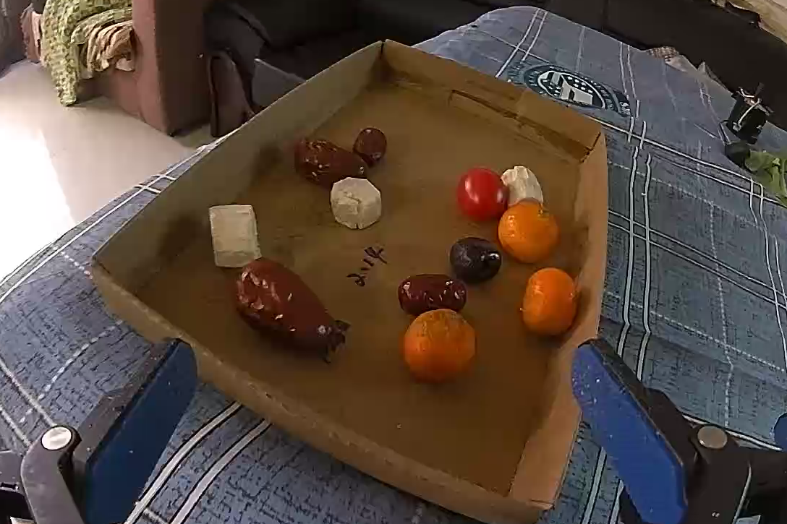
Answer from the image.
the depth move for the cardboard tray seen at (481, 443) to reach the tomato seen at (481, 195), relative to the camera, is farther
Vertical direction in the photo, the cardboard tray seen at (481, 443) to the orange seen at (441, 338): up.
Against the tomato seen at (481, 195), in depth from the camera, the orange seen at (441, 338) is closer.
